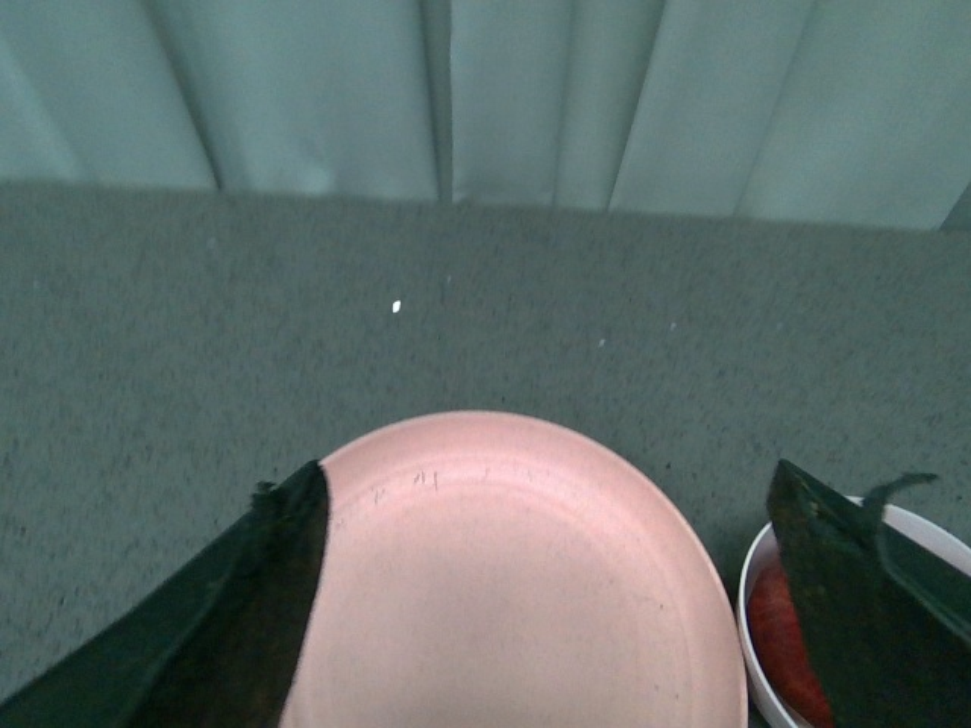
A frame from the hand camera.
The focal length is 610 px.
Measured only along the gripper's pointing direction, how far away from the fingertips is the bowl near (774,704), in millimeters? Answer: 57
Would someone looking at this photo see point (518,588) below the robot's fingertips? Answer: yes
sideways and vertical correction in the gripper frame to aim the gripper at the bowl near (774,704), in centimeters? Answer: 10.2 to the right; 15.9 down
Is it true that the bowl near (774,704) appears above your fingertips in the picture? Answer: no
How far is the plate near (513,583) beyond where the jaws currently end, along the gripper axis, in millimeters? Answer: 124
